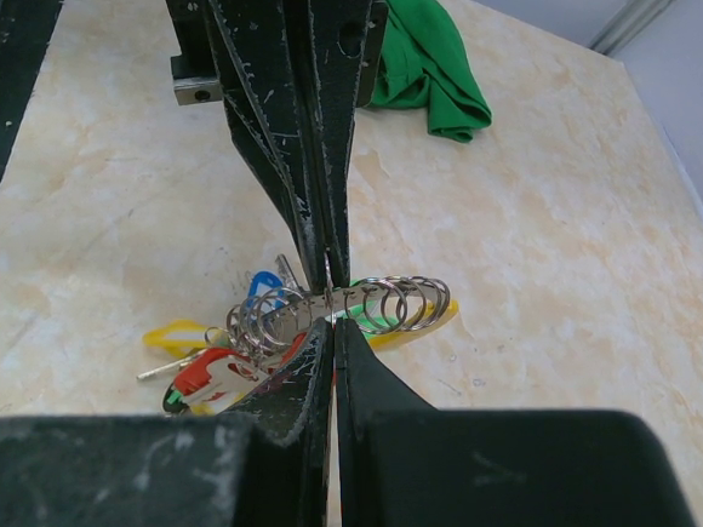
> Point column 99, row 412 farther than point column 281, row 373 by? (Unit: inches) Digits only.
5.4
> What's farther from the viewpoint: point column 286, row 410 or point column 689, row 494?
point column 689, row 494
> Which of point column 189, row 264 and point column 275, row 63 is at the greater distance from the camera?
point column 189, row 264
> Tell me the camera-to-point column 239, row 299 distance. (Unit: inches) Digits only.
11.6
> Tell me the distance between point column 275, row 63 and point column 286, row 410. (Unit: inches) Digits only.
3.9
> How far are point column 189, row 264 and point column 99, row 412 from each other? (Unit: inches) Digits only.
3.8
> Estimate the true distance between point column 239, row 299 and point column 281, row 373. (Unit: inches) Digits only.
8.0
